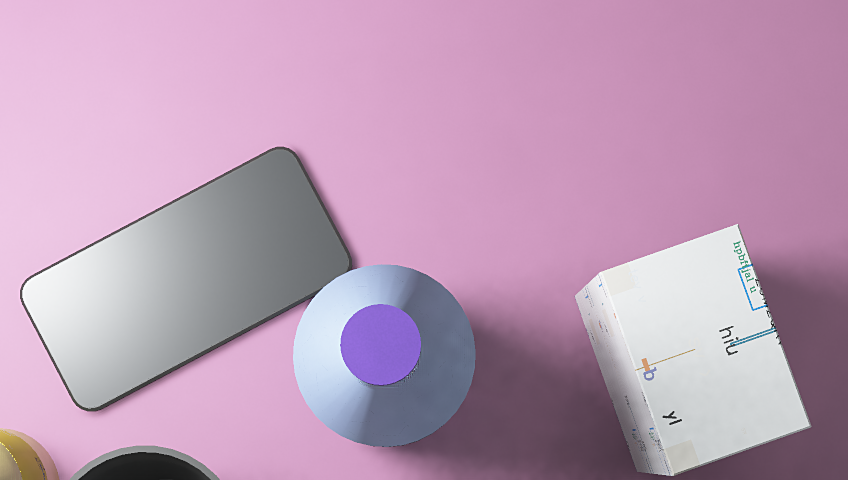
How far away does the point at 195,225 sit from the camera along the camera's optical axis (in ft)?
4.07

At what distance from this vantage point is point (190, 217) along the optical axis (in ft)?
4.07

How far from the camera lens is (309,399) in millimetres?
1051

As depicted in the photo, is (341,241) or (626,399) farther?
(341,241)

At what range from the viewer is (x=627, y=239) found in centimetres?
124.8

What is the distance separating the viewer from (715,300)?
1.07 m

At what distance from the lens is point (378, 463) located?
4.063 ft

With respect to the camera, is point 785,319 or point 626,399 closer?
point 626,399

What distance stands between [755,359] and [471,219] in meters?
0.22

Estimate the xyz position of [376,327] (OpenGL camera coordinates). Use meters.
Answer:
(-0.018, -0.032, -0.943)

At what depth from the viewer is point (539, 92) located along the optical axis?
1253 millimetres

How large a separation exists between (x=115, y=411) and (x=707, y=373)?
1.055ft

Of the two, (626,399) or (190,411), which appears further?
(190,411)

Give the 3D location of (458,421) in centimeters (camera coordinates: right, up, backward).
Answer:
(1.7, -8.9, -124.0)

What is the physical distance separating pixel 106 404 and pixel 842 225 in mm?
370

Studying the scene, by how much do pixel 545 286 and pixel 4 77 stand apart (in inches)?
11.25

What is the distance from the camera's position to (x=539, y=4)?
49.49 inches
